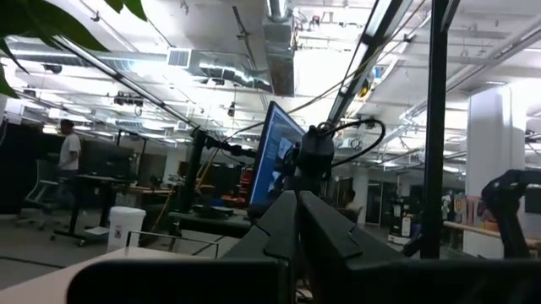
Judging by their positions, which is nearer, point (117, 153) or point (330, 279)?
point (330, 279)

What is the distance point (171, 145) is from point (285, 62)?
3053mm

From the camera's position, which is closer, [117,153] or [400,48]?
[400,48]

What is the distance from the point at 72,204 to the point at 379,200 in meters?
5.462

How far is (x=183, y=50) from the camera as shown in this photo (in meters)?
3.652

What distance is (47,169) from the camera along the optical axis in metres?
4.656

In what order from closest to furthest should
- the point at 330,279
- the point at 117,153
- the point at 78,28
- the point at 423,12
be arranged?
the point at 330,279, the point at 78,28, the point at 423,12, the point at 117,153

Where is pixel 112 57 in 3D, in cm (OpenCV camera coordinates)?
(-221.3, -134.4, 375.4)

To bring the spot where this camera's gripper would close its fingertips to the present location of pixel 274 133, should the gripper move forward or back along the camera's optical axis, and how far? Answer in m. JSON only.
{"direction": "forward", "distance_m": 1.123}

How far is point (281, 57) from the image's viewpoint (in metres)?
3.198

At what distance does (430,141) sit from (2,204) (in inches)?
241.09

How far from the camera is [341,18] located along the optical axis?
9.383ft

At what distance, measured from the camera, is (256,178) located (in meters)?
1.165

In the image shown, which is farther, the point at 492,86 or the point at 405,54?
the point at 492,86

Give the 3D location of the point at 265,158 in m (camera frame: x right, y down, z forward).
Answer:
(-0.034, 0.015, 1.200)

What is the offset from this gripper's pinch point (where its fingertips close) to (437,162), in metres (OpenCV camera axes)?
(0.443, 0.002, 0.639)

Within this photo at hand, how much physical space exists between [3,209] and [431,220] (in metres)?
6.094

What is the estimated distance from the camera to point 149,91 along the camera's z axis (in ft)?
16.090

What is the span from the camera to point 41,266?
292.7 centimetres

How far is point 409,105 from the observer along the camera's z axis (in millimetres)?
4461

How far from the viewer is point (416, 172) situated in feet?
17.386

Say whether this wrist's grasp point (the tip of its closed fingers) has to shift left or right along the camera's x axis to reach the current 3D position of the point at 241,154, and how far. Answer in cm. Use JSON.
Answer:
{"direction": "left", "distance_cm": 17.4}

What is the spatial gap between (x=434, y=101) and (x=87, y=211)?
518.2 centimetres

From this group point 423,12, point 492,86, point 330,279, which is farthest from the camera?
point 492,86

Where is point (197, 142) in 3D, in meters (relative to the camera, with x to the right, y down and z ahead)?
(-0.365, -0.061, 1.325)

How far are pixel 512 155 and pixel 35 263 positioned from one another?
574.1cm

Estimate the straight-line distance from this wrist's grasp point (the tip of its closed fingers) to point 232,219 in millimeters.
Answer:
1208
